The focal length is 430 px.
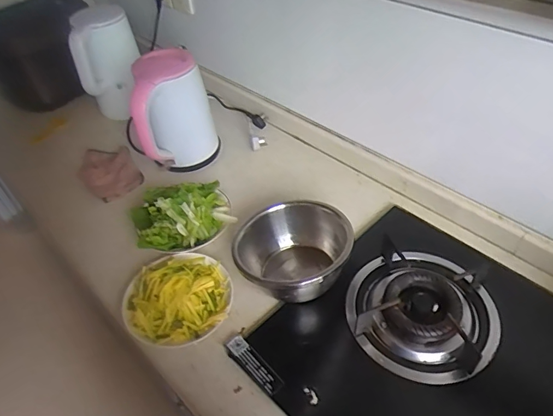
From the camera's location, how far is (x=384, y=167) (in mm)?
926

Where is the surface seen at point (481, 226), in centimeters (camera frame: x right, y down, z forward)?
(38.1, 3.4, 80.1)

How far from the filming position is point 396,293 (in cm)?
69.0

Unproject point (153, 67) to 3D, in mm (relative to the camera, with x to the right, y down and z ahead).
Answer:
(-266, -304, 930)

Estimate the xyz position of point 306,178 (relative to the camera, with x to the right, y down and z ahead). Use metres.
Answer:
(0.070, -0.068, 0.991)

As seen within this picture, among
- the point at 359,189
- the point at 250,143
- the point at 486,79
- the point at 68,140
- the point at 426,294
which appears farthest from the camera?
the point at 486,79

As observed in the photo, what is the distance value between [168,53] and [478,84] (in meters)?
1.136

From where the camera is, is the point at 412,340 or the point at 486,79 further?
the point at 486,79

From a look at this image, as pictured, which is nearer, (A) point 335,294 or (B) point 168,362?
(B) point 168,362

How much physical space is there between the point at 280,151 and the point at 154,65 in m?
0.341

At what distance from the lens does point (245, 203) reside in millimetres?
989

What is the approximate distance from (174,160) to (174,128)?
3.23 inches

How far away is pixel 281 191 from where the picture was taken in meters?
0.989

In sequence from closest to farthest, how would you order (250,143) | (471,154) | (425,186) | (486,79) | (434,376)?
(434,376) < (425,186) < (250,143) < (486,79) < (471,154)

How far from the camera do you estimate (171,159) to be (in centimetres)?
101.8

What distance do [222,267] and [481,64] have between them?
1.222 m

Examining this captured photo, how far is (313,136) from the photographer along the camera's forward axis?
1.041 meters

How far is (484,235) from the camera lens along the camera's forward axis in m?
0.802

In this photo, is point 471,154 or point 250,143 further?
point 471,154

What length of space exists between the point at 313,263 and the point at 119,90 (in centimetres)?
77.7

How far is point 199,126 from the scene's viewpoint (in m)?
1.053

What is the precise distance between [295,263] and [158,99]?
47.1 cm

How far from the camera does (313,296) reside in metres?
0.701
